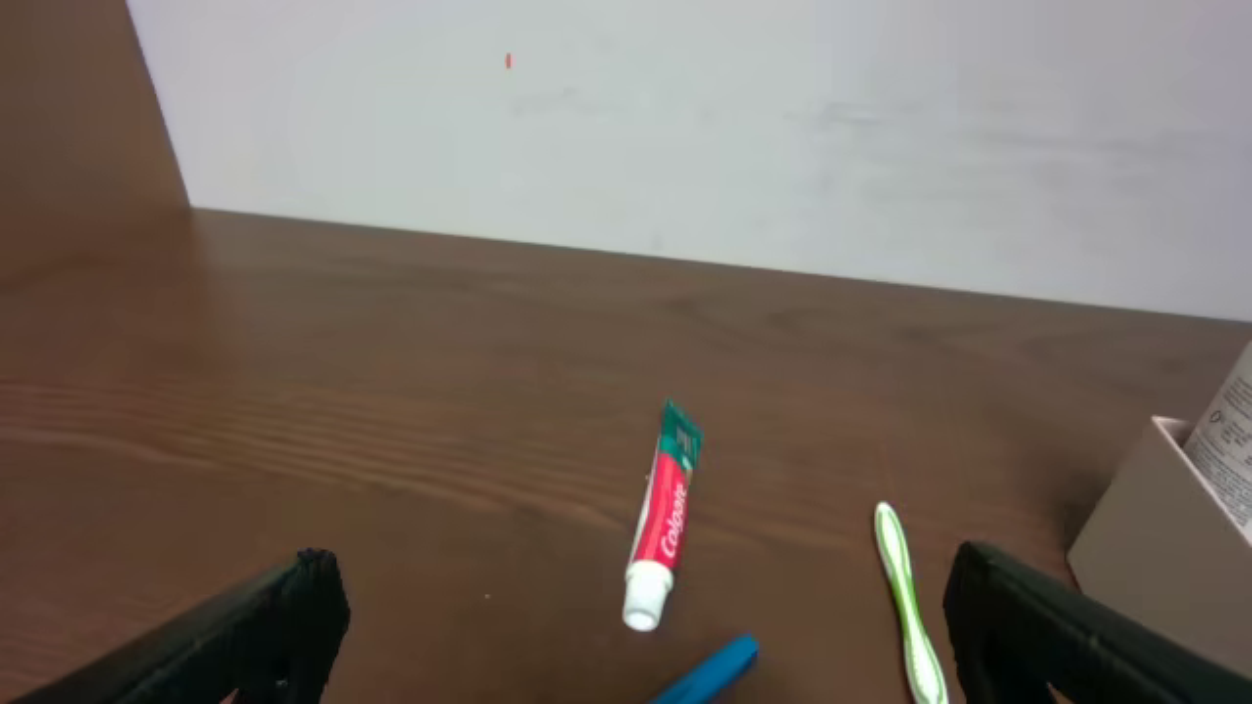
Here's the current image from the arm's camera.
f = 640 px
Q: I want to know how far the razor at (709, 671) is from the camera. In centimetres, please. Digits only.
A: 24.7
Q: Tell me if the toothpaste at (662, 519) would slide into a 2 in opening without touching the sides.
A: yes
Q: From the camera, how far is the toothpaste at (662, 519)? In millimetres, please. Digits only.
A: 305
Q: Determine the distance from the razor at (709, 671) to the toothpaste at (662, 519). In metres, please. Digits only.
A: 0.075
